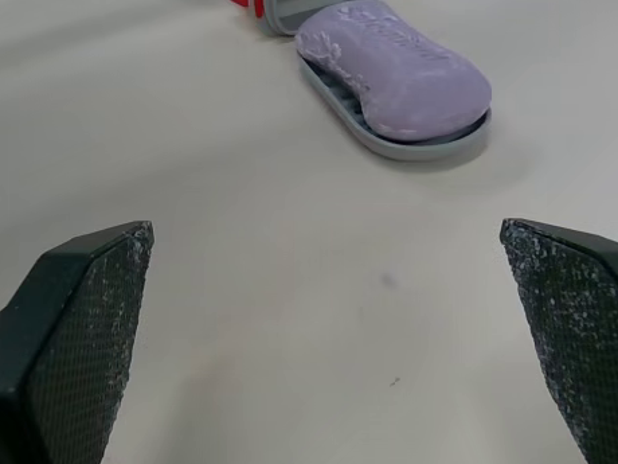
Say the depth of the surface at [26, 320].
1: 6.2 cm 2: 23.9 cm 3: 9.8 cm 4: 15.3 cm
1: 6.2 cm
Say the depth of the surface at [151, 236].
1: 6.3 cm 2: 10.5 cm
2: 10.5 cm
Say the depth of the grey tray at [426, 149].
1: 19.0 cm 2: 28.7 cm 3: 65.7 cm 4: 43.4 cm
1: 19.0 cm
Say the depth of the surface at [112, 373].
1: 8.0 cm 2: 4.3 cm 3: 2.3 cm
1: 8.0 cm
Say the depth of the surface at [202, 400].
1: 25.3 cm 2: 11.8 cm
2: 11.8 cm
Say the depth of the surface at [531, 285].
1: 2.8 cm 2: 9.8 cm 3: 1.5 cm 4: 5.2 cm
2: 9.8 cm
